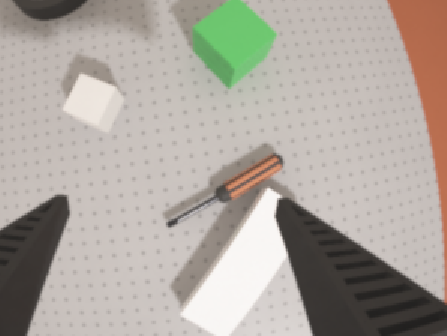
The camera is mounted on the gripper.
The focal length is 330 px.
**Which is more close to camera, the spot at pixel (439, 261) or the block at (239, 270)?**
The block at (239, 270).

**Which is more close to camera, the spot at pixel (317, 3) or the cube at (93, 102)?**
The cube at (93, 102).

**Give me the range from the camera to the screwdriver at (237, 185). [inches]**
10 in.

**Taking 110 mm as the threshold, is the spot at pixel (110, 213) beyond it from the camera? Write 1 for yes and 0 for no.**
1

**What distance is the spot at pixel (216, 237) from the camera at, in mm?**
274 mm.

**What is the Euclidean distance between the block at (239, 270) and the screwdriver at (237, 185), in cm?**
7 cm.

